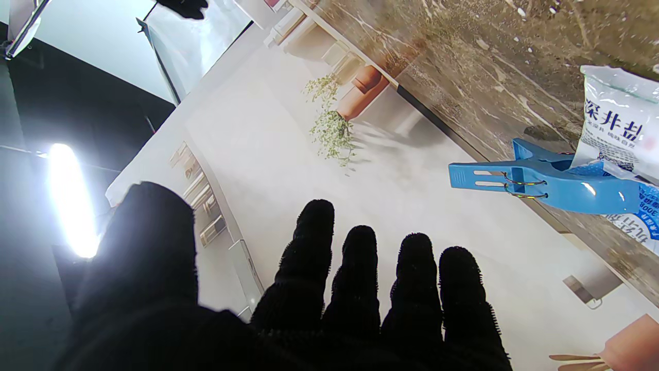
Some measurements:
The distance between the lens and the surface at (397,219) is 67.1 centimeters.
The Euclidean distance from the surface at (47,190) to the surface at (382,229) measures 300.0 centimeters.
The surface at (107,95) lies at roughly 313.5 centimeters from the camera.
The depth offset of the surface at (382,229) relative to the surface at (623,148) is 51.5 centimeters.
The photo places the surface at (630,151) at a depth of 16.5 centimeters.
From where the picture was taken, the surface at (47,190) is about 231.8 centimeters away.
